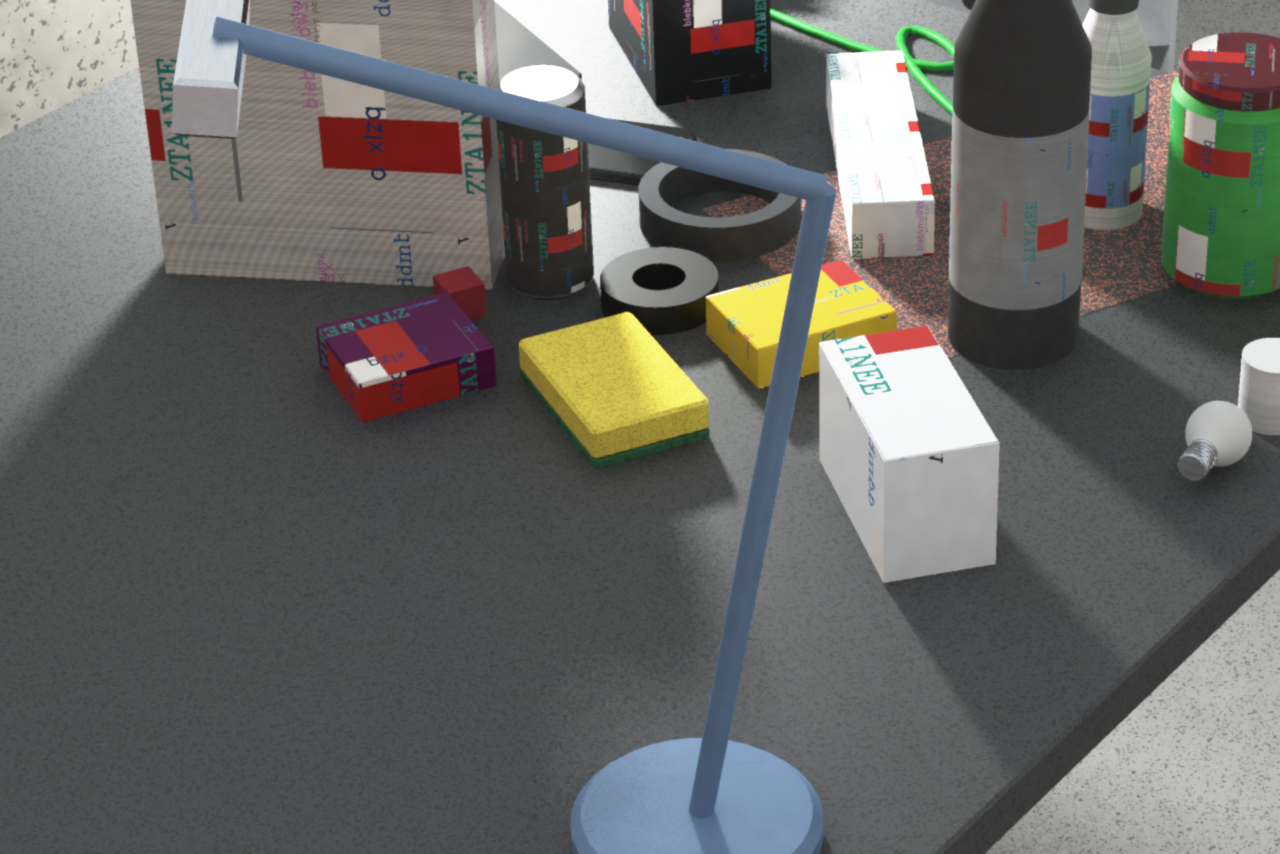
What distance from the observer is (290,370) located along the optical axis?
74.35 inches

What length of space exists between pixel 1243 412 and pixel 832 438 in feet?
0.736

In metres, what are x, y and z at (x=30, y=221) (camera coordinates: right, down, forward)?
(-0.385, -0.130, 2.049)

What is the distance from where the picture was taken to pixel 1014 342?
1.852 meters

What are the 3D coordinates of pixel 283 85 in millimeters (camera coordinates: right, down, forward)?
(-209, -200, 1902)

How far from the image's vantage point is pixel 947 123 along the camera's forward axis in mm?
2118

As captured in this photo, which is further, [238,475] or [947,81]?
[947,81]

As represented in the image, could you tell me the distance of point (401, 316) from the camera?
74.10 inches

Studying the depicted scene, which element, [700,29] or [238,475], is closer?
[238,475]

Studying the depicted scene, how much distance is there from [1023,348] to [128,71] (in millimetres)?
707

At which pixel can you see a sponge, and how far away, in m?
[613,390], 1.810 m

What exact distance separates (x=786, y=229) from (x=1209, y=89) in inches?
11.07

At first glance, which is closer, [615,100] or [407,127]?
[407,127]

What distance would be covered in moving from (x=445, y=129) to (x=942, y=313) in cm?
31.2

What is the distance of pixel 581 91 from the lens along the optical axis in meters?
1.887

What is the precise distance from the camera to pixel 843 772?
156.3cm

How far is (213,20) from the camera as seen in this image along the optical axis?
50.92 inches

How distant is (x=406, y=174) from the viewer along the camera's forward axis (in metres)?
1.922
